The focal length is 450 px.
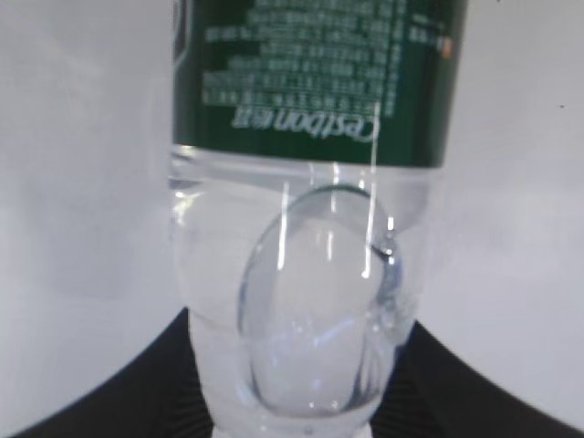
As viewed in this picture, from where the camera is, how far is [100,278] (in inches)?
6.68

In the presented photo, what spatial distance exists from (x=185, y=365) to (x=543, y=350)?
0.620ft

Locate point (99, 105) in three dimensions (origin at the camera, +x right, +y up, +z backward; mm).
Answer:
(-66, 33, -153)

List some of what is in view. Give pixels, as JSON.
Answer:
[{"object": "water bottle", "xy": [310, 228]}]

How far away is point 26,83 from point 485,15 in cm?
16.0

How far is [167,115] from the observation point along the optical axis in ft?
0.514

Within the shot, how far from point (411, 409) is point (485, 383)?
0.043 feet

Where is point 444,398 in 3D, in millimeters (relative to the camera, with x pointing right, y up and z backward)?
(23, -30, -69)

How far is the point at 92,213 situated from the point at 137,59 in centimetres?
5.7

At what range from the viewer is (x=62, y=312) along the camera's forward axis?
171 mm

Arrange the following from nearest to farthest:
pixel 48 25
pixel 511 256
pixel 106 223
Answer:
pixel 48 25 → pixel 106 223 → pixel 511 256

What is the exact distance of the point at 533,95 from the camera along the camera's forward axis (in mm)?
173

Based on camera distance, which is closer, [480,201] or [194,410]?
[194,410]

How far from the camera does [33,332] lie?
0.172 m

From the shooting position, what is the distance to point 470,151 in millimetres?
176

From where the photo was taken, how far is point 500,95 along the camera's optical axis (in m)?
0.172

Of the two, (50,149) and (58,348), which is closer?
(50,149)

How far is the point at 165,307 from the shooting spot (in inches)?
6.95
